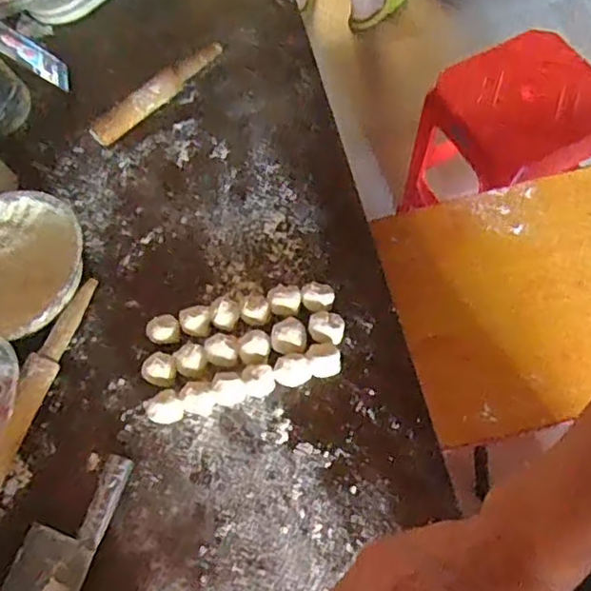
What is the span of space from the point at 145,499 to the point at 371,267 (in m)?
0.402

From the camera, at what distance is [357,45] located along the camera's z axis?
2146 millimetres

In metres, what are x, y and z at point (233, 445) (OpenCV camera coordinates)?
(-0.072, 0.176, 0.739)

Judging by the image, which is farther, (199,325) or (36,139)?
(36,139)

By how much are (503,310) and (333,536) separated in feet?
1.507

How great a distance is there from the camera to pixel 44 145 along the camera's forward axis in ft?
3.227

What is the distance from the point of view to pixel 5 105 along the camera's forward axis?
1.003 metres

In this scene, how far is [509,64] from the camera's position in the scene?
4.077 feet

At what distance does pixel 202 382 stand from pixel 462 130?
0.840m

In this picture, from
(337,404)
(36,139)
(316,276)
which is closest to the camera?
(337,404)

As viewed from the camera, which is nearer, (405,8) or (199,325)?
(199,325)

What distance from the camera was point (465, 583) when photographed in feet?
0.941

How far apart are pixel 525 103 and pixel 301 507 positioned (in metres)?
0.937

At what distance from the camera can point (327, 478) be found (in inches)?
27.85

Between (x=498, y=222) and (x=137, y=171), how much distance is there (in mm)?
581

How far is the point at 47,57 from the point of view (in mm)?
1041

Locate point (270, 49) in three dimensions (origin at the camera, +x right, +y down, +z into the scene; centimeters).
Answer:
(-4.1, -40.9, 105.1)

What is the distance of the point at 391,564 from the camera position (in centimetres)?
29.5

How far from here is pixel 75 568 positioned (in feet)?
2.282

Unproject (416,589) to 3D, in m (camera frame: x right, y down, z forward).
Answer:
(0.054, 0.131, 0.280)

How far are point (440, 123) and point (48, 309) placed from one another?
0.891 m

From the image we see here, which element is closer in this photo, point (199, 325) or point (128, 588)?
point (128, 588)

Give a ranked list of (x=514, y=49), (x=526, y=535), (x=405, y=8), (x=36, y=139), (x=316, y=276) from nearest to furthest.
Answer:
(x=526, y=535)
(x=316, y=276)
(x=36, y=139)
(x=514, y=49)
(x=405, y=8)
